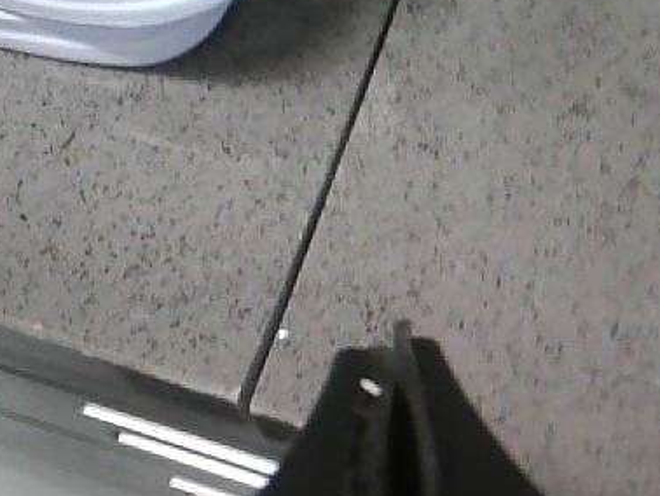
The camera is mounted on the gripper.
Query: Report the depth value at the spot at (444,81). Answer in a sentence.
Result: Its depth is about 13.4 inches.
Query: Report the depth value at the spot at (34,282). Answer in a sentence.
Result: Its depth is about 12.4 inches.
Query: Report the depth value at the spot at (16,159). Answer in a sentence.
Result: Its depth is about 13.2 inches.
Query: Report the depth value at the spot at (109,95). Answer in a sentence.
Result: Its depth is about 13.6 inches.
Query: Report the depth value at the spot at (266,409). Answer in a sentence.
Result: Its depth is about 11.5 inches.
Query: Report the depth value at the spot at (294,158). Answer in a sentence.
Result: Its depth is about 13.0 inches.
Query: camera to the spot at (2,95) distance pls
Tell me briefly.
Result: Close to 13.7 inches.
